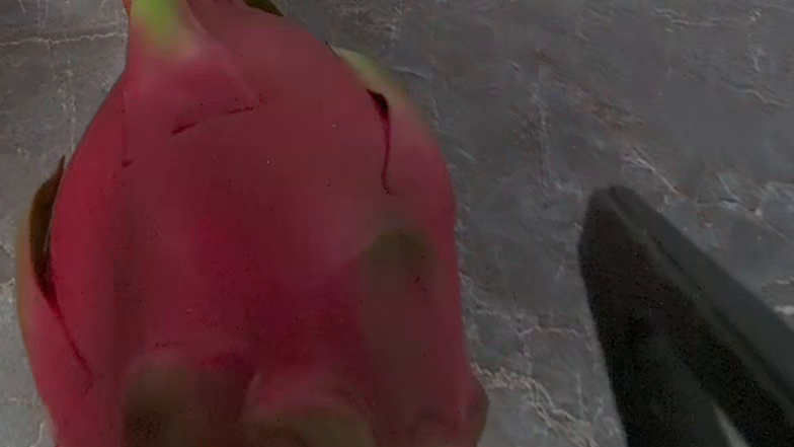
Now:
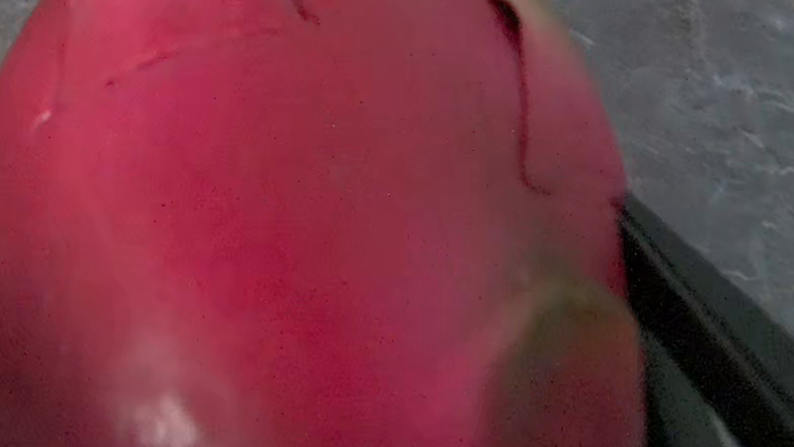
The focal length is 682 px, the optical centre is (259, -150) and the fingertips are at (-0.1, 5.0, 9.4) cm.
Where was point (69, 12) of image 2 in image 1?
[125, 112]
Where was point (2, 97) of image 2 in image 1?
[78, 168]
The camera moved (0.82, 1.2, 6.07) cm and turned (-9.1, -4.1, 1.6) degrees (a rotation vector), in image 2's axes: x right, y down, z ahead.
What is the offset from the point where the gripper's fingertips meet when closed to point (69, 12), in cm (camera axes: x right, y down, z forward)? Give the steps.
In image 1: (125, 112)
Lens distortion: small
Corrected for the turn = (125, 112) rotated by (9.1, 4.1, -1.6) degrees = (186, -5)
Disparity in x = 186 - 69 = 117 px
Pixels from centre = 186 - 259 = -73 px
Depth = (focal length * move right - pixels from centre * move ahead) / disparity = (682 * 0.82 - (-73) * 6.07) / 117 = (559.24 - (-443.11)) / 117 = 1002.35 / 117 = 8.6 cm
Right of the camera = (x - centre x) * depth / focal length = (69 - 259) * 8.6 / 682 = -2.4 cm
Down from the camera = (y - centre y) * depth / focal length = (12 - (-150)) * 8.6 / 682 = 2.0 cm
Offset = (right, down, depth) - fingertips = (-2.4, 2.0, 8.6) - (-0.1, 5.0, 9.4) = (-2.3, -3.0, -0.8) cm
If I closed now, would that point be between the fingertips? no
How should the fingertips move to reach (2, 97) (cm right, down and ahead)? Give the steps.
In image 1: (78, 168)
Lens distortion: small
Corrected for the turn = (78, 168) rotated by (9.1, 4.1, -1.6) degrees = (145, 44)
Disparity in x = 145 - 2 = 143 px
Pixels from centre = 145 - 259 = -114 px
Depth = (focal length * move right - pixels from centre * move ahead) / disparity = (682 * 0.82 - (-114) * 6.07) / 143 = (559.24 - (-691.98)) / 143 = 1251.22 / 143 = 8.7 cm
Right of the camera ~ -3.3 cm
Down from the camera ~ 3.0 cm
Offset = (right, down, depth) - fingertips = (-3.3, 3.0, 8.7) - (-0.1, 5.0, 9.4) = (-3.2, -2.0, -0.7) cm
If I closed now, would that point be between the fingertips? no
